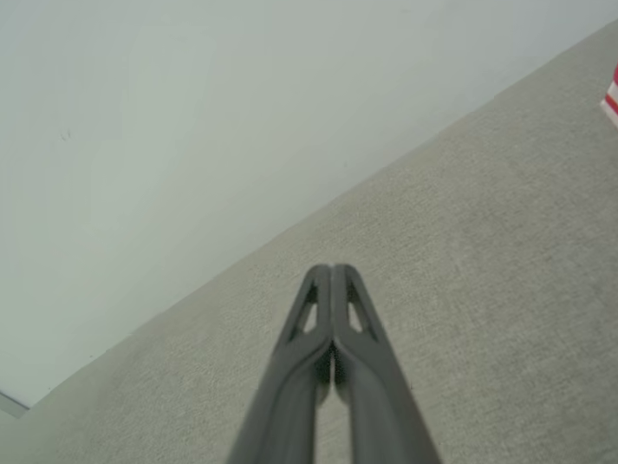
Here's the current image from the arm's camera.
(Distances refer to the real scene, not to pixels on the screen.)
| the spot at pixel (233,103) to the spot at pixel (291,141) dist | 98 mm. |
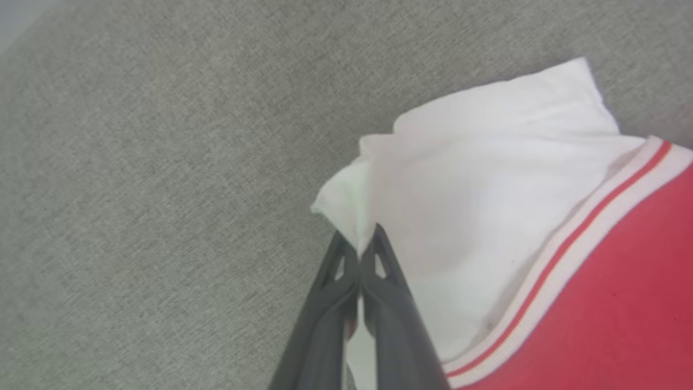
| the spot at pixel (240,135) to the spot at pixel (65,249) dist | 91 mm. |
